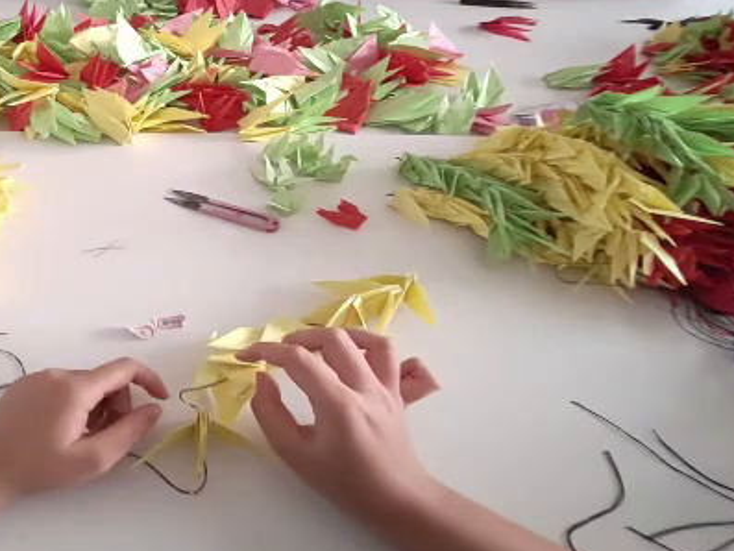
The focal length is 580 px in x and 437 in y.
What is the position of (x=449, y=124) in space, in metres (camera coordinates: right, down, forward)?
(0.081, -0.203, 0.657)

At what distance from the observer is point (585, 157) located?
20.10 inches

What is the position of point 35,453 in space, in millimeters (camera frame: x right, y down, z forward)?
(-166, 129, 293)

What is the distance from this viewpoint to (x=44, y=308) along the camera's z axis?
1.305 ft

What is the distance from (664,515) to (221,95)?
512 mm

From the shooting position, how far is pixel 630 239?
0.507 metres

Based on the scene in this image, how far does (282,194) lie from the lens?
20.82 inches

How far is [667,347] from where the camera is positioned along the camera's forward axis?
1.751 ft

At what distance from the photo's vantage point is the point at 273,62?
2.043 feet

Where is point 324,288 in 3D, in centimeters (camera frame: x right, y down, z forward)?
(-3.2, 1.4, 47.0)

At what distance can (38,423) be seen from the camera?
29.5cm

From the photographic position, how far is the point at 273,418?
0.360 m

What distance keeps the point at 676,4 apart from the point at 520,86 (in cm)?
41.3

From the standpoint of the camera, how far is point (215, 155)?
0.554 meters
